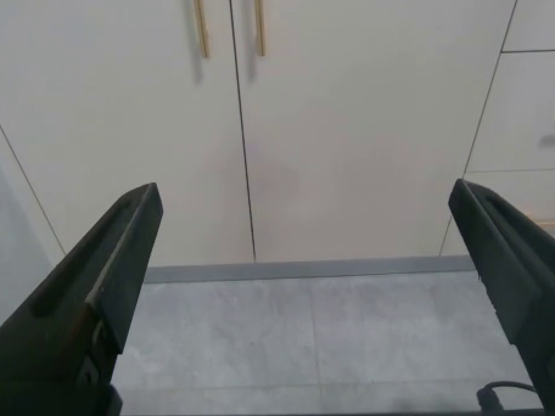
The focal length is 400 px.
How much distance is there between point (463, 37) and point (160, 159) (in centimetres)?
53.4

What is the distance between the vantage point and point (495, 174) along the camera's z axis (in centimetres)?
76.5

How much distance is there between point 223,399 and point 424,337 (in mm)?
444

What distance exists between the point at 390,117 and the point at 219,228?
0.396 metres

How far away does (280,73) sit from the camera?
61.9 cm

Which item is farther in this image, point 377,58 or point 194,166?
point 194,166

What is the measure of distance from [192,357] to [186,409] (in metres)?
0.108

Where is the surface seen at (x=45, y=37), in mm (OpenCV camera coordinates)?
(-334, -247, 563)

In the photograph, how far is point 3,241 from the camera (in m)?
0.687

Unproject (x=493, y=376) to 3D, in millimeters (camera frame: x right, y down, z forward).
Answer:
(435, 340, 780)

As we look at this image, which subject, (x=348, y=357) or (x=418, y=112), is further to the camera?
(x=348, y=357)

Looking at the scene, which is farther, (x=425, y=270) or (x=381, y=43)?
(x=425, y=270)

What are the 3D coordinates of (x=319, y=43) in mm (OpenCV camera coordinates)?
(63, -248, 593)

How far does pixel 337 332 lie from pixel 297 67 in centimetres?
56.7

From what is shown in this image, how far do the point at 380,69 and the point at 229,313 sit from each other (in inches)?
24.14

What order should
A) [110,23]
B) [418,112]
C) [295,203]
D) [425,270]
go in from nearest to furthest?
[110,23]
[418,112]
[295,203]
[425,270]

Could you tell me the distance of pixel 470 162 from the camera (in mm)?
744

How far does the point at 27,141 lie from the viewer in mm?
663

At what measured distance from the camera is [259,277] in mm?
986

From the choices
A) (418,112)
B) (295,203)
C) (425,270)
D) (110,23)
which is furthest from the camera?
(425,270)

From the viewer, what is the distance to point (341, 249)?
876 mm

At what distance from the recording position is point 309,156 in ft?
2.352

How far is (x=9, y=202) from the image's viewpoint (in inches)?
27.92
